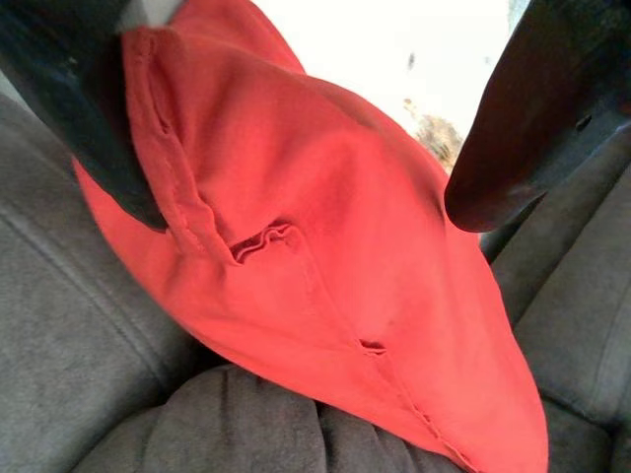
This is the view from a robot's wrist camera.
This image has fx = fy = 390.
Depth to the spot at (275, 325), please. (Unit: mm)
about 93 mm

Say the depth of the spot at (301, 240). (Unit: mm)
about 80 mm

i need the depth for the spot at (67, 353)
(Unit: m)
about 0.148 m

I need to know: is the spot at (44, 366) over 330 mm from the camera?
no

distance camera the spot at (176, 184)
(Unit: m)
about 0.067 m

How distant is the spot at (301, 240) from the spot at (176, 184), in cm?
about 2.7 cm

